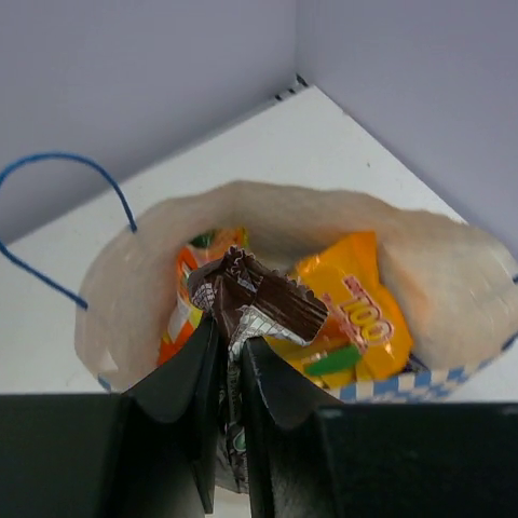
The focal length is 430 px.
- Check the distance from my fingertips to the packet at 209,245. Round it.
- 10 inches.
